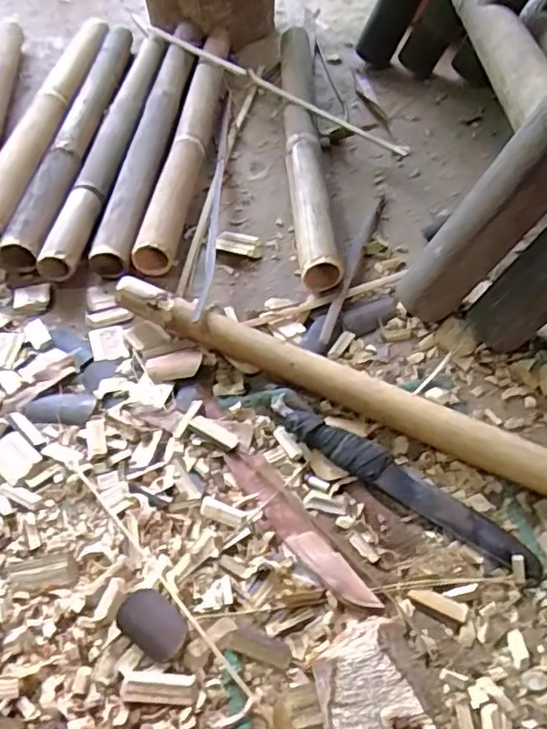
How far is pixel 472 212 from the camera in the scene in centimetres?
60.4

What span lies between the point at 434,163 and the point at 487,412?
17.24 inches

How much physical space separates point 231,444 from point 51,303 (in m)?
0.312

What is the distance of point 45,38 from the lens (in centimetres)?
118.4

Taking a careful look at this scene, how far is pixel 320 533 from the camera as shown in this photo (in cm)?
56.4

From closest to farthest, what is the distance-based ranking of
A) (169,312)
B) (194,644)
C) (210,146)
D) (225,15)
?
(194,644) → (169,312) → (210,146) → (225,15)

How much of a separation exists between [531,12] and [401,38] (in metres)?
0.365

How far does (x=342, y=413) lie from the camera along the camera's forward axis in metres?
0.637

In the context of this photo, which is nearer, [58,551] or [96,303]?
[58,551]

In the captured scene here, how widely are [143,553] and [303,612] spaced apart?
0.493ft

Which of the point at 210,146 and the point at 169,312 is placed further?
the point at 210,146

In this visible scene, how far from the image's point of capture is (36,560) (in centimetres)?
55.5

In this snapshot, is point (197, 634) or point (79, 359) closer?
point (197, 634)

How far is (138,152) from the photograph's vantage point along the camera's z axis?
0.883m

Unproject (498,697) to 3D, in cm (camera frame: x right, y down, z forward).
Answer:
(17.4, 25.7, 47.5)

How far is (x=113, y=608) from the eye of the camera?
1.706ft

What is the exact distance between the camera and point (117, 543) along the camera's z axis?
22.07 inches

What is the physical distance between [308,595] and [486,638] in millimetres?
148

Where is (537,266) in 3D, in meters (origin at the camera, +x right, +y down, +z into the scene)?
(0.260, -0.097, 0.589)

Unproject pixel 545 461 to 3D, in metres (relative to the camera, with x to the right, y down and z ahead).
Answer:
(0.246, 0.087, 0.547)

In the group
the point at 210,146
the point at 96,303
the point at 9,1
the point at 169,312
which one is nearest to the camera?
the point at 169,312

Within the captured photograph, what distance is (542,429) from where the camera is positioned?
2.025 feet

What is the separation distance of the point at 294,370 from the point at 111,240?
0.307 metres
